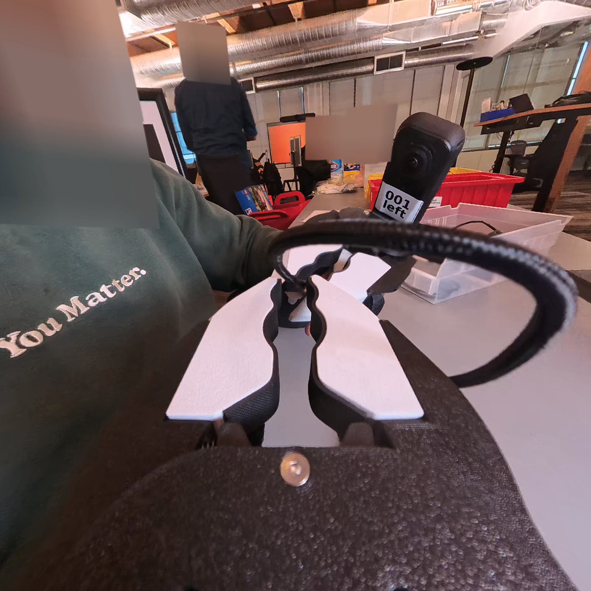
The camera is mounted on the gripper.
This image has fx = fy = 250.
Q1. Quick check: how far is the tabletop at column 511, row 416 from the spot at pixel column 542, row 367?
A1. ~4 inches

Q2. Tell me how far into the scene the tabletop at column 511, row 416 sits, measured from the camera.
A2. ~9 inches

Q3. Report the depth value at the spot at pixel column 206, row 125.
A3. ~52 inches

Q4. Given the spot at pixel column 471, row 61 and the spot at pixel column 542, row 367, return the one closer to the camera.
A4. The spot at pixel column 542, row 367

